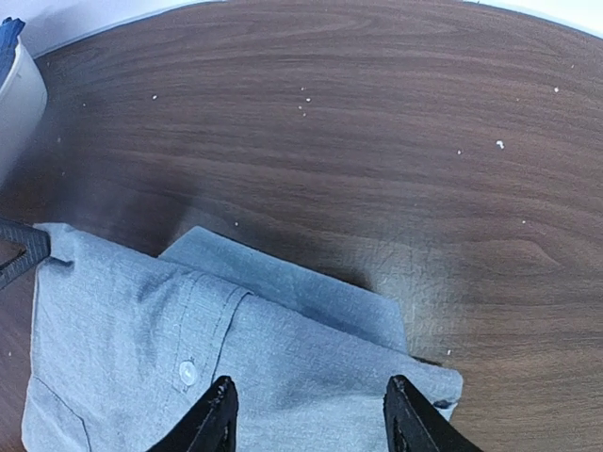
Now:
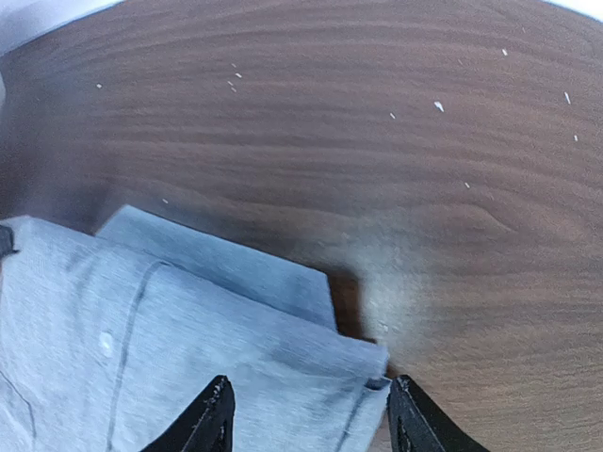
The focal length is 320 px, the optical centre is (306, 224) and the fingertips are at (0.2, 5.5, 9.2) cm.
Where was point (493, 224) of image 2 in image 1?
[544, 259]
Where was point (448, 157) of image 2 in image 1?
[507, 194]
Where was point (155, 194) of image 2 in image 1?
[225, 215]
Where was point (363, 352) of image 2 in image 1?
[444, 379]
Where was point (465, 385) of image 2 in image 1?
[512, 403]
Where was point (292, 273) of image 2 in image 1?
[373, 303]
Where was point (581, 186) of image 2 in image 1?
out of view
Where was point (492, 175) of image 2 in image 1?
[545, 213]
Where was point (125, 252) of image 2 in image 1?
[207, 281]
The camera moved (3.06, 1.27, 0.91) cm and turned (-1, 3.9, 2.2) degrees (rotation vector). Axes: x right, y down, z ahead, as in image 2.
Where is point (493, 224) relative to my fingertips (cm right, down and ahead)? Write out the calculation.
Same point in image 1: (544, 259)
Lens distortion: too large to triangulate
Depth ≈ 15.8 cm
Right of the camera ≈ 10.5 cm
Down from the camera ≈ 0.0 cm
From the fingertips = (right, down, depth) - fingertips = (10.5, 0.0, 15.8) - (0.2, 5.5, 9.2) = (10.3, -5.5, 6.6) cm
Between the fingers? no
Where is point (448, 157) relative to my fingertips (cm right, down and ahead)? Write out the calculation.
Same point in image 1: (507, 194)
Lens distortion: too large to triangulate
Depth ≈ 17.1 cm
Right of the camera ≈ 8.3 cm
Down from the camera ≈ -3.9 cm
From the fingertips = (right, down, depth) - fingertips = (8.3, -3.9, 17.1) - (0.2, 5.5, 9.2) = (8.1, -9.4, 7.9) cm
Between the fingers? no
